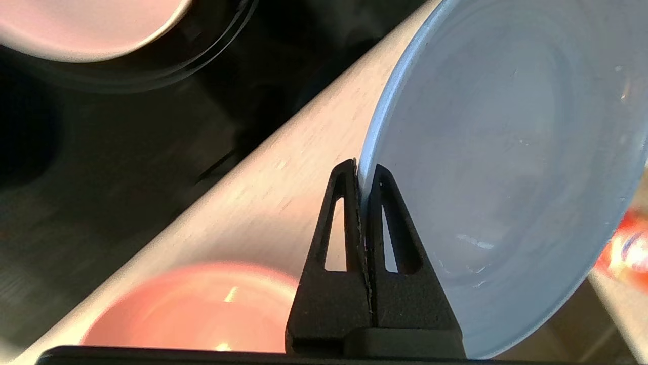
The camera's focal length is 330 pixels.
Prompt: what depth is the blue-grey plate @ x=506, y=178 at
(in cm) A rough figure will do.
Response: Approx. 19cm

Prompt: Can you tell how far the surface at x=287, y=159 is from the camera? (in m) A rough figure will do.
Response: Approx. 0.24m

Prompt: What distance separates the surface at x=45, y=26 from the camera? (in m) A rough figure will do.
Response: Approx. 0.18m

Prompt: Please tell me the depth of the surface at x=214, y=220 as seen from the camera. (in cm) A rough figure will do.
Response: Approx. 24cm

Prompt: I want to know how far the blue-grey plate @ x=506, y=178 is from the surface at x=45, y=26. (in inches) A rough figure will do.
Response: Approx. 11in

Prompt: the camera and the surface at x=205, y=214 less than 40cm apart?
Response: Yep

